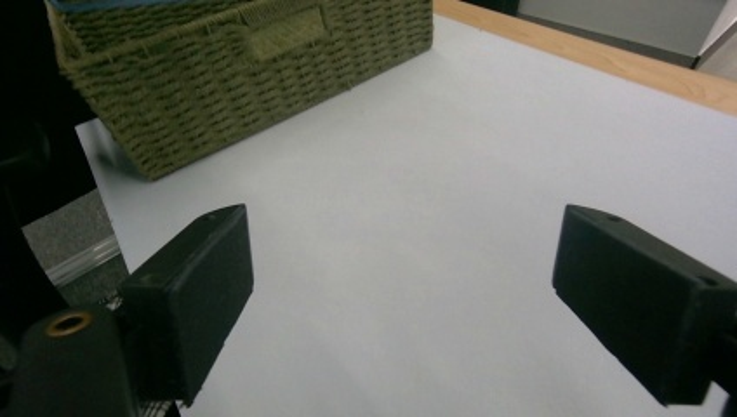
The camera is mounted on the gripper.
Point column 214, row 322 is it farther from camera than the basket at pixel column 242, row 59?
No
